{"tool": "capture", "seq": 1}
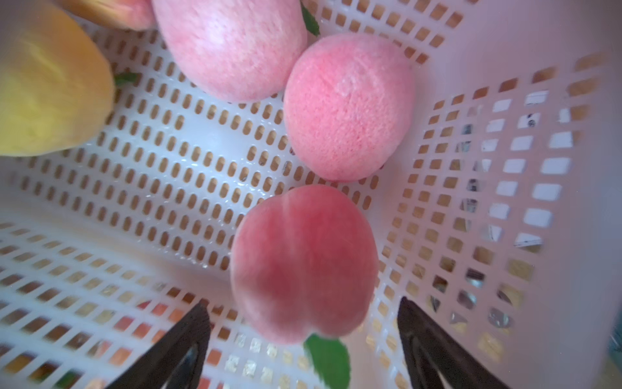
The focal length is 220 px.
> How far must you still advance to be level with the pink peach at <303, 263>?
around 0.4 inches
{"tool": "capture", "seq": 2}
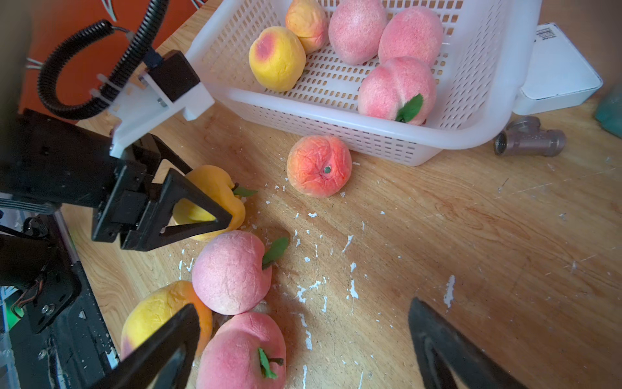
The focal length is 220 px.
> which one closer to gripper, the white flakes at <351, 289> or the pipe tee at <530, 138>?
the white flakes
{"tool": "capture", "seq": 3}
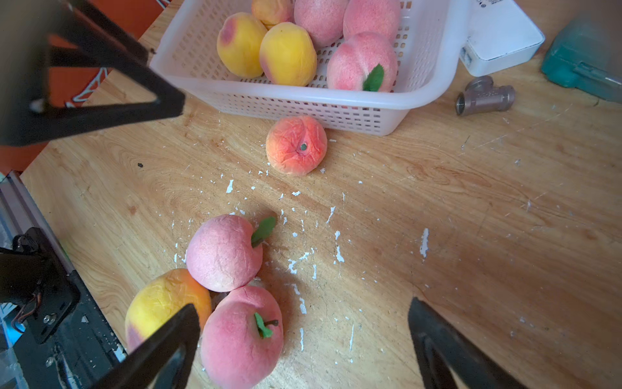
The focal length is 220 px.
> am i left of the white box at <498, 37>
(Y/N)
Y
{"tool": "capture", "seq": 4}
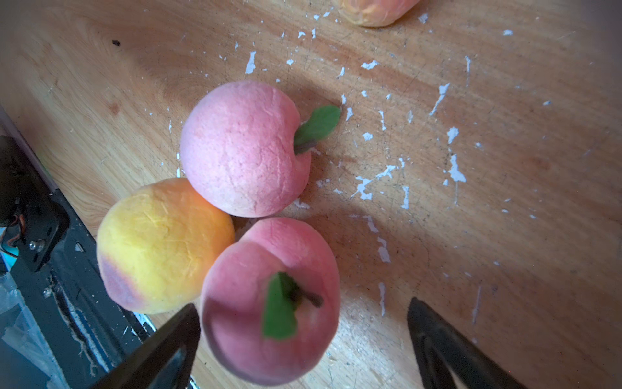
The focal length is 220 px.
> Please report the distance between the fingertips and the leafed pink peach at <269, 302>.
around 0.8 inches
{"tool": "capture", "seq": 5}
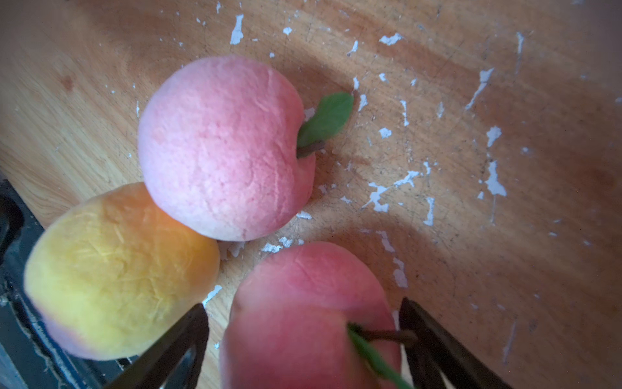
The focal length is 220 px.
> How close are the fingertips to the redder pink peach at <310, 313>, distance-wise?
around 1.1 inches
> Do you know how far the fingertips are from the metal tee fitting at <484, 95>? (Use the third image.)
around 11.2 inches
